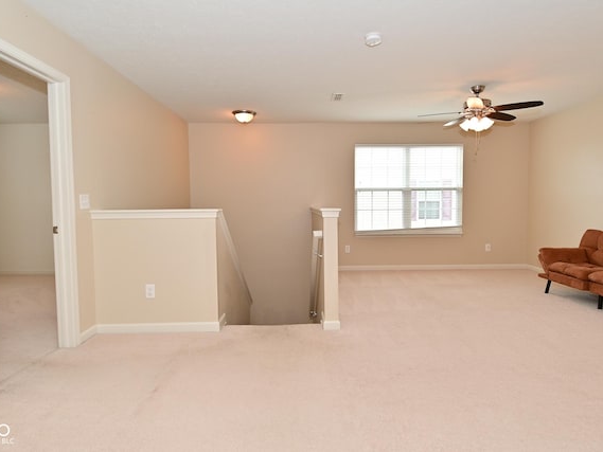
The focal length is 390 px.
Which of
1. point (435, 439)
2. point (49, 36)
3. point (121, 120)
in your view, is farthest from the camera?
point (121, 120)

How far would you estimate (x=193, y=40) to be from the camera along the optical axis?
314 centimetres

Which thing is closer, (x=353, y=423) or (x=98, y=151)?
(x=353, y=423)

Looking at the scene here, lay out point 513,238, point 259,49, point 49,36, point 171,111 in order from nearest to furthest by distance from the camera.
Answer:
1. point 49,36
2. point 259,49
3. point 171,111
4. point 513,238

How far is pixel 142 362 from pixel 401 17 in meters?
3.06

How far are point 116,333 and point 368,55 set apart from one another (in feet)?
10.8

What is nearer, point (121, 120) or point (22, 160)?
point (121, 120)

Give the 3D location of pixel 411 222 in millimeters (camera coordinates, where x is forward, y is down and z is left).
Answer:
(6433, -52, -1833)

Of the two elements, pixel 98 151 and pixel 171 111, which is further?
pixel 171 111

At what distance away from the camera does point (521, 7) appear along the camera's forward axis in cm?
262

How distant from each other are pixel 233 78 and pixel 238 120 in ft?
4.56

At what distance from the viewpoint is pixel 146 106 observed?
15.1ft

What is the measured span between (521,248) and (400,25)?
5.07 metres

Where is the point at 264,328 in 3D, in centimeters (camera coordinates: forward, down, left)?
(351, 93, 33)

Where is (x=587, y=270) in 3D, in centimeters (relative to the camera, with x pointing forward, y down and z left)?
(404, 47, -300)

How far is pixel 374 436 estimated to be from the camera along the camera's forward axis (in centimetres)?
186

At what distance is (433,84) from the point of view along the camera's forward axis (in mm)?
4283

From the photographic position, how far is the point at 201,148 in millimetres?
6413

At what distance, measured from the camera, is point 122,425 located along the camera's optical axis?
6.53 feet

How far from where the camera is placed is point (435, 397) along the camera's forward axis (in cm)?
223

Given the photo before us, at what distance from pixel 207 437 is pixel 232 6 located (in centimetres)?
258

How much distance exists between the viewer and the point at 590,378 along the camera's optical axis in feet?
7.99

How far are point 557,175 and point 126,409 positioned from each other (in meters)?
6.25
